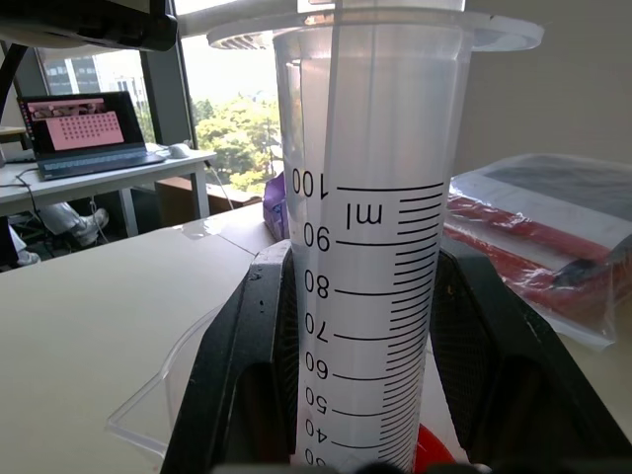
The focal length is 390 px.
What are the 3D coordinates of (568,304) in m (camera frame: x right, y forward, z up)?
(0.189, 0.284, -0.048)

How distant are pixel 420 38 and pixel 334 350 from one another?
6.0cm

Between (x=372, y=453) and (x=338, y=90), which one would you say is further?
(x=372, y=453)

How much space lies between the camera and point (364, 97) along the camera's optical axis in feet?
0.208

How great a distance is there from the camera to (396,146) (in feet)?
0.214

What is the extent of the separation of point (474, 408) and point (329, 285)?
0.032 meters

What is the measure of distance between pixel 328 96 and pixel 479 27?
0.087 feet

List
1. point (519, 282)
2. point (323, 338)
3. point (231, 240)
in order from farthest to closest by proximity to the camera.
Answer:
point (231, 240)
point (519, 282)
point (323, 338)

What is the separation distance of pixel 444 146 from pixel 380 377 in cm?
4.9

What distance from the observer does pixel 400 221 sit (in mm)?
69

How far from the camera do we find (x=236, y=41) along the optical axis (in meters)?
0.079

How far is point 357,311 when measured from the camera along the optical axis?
0.076 metres

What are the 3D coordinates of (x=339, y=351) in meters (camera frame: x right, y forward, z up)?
(0.006, 0.081, -0.023)

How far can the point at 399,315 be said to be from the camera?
0.077 meters

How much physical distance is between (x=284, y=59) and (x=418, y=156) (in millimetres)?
30

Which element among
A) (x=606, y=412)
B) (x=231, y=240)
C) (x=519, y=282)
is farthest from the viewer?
(x=231, y=240)

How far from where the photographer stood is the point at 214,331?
0.066 meters

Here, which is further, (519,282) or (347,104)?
(519,282)

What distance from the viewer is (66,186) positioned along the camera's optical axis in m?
1.085

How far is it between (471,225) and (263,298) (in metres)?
0.329

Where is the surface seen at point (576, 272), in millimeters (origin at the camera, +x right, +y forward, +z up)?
(203, 296, -25)

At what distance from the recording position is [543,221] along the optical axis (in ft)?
1.068

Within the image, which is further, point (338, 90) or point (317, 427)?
point (317, 427)
